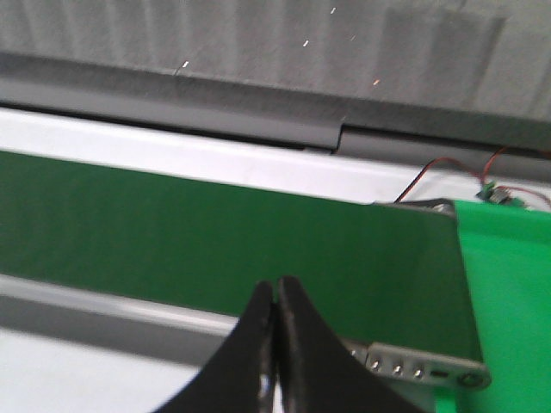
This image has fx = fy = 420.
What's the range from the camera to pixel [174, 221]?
14.9 inches
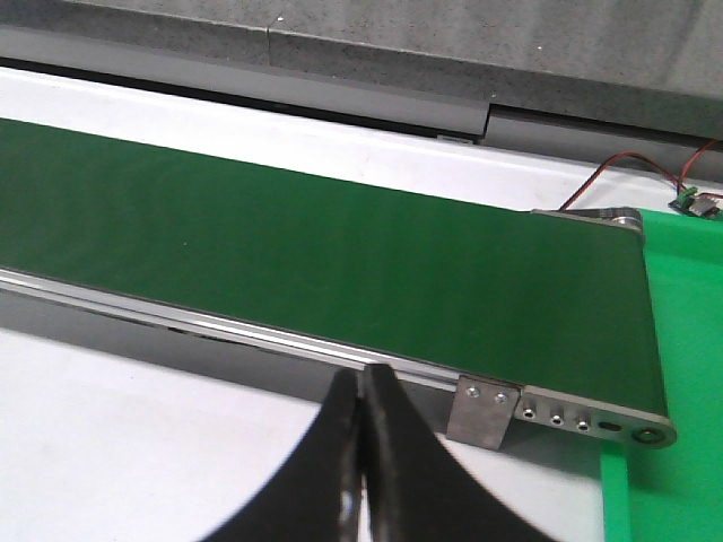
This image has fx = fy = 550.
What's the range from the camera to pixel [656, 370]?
12.3 inches
